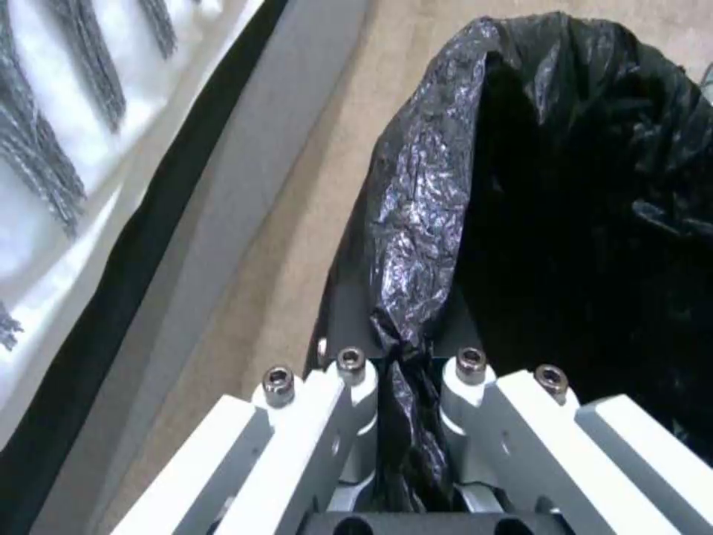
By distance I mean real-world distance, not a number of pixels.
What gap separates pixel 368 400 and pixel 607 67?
0.444ft

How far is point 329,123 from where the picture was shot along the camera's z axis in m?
0.72

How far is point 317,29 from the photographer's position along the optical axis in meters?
0.66

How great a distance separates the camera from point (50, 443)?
30.3cm

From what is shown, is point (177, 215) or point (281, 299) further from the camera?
point (281, 299)

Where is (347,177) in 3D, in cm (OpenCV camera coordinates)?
(-2.0, -12.7, 65.8)

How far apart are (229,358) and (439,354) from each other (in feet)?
1.65

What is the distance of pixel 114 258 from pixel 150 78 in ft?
0.42

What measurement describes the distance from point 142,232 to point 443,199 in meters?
0.35

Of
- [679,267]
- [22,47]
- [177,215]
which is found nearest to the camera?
[679,267]

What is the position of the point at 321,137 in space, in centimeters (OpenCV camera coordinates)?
(-7.3, -19.7, 71.2)

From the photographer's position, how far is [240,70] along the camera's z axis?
0.48m

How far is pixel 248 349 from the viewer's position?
546 mm

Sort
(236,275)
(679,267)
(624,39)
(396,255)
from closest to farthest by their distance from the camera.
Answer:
(396,255), (624,39), (679,267), (236,275)

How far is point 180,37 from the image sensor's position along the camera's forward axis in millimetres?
300

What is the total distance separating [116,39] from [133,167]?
0.07 meters

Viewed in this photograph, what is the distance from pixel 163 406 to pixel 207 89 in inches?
13.48

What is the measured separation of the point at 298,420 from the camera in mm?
76

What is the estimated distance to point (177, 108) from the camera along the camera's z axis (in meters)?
0.33

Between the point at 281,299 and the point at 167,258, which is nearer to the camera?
the point at 167,258

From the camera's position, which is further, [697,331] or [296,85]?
[296,85]

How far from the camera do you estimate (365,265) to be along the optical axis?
10.5 cm

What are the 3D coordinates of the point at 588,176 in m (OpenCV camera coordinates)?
(0.103, -0.032, 0.162)
